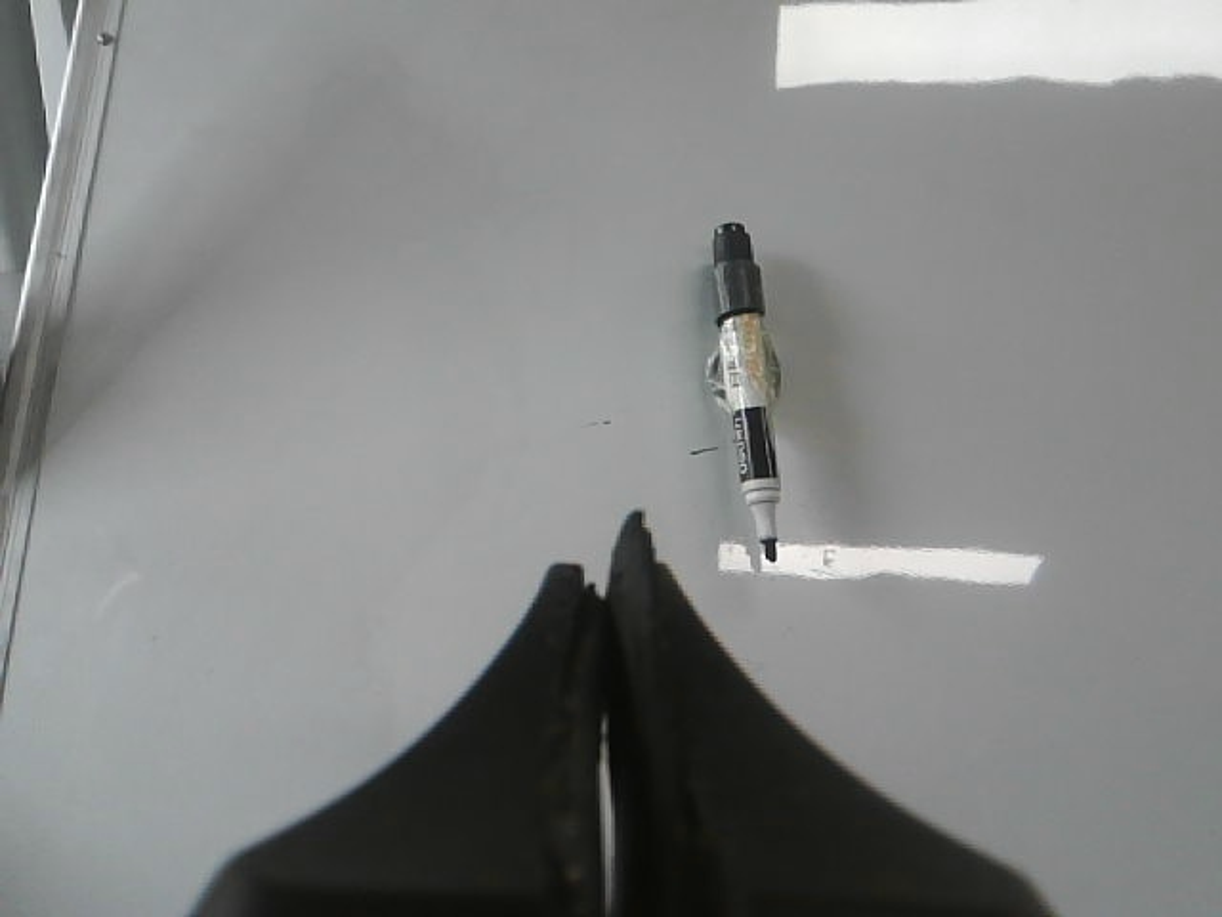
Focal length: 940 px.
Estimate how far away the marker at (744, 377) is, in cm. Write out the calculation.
Actual size ≈ 11.1 cm
Opposite edges: (744, 230), (744, 501)
Size in the image = 501 − 230 = 271 px
Distance = focal length × actual size ÷ size in the image = 940 × 11.1 ÷ 271 = 38.5 cm
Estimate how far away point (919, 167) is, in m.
0.41
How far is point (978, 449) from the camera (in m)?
0.38
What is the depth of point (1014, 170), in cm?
40.9
